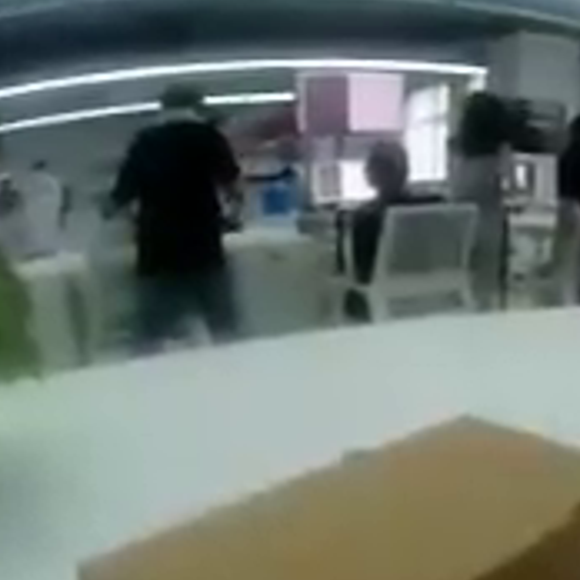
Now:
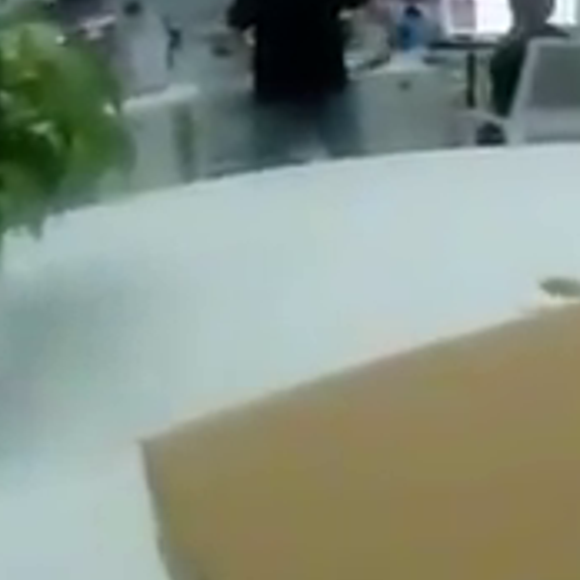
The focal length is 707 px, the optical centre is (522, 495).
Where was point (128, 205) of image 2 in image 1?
[45, 389]
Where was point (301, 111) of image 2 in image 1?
[182, 281]
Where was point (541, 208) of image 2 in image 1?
[362, 388]
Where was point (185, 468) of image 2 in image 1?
[107, 572]
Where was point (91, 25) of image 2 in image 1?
out of view
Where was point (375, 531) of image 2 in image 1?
out of view
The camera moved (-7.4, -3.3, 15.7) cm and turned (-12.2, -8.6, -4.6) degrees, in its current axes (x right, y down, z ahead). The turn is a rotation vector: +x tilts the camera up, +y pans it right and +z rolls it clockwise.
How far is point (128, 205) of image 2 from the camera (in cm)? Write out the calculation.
Same point in image 1: (45, 389)
Lens distortion: too large to triangulate
Depth by eye ≈ 78.0 cm
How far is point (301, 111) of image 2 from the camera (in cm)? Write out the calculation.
Same point in image 1: (182, 281)
Lens distortion: too large to triangulate
Depth by eye ≈ 235.9 cm
